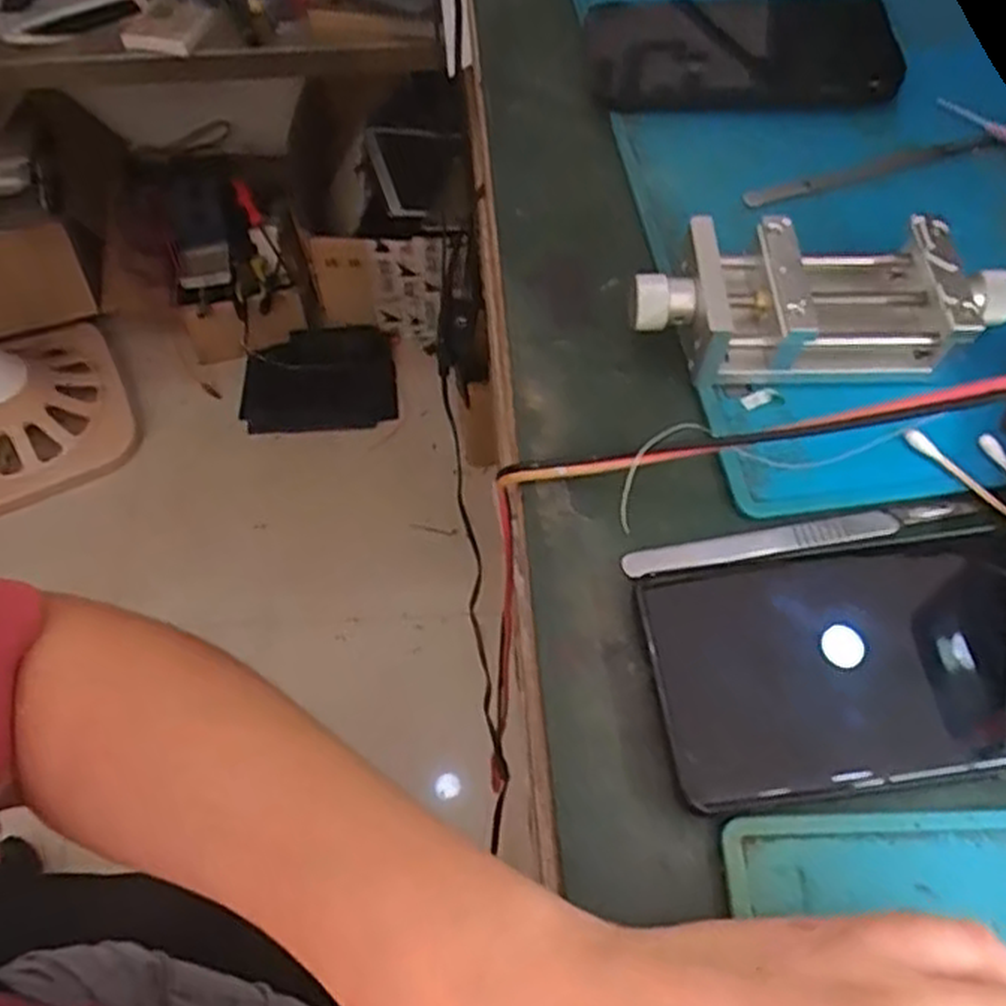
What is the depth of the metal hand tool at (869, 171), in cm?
37.2
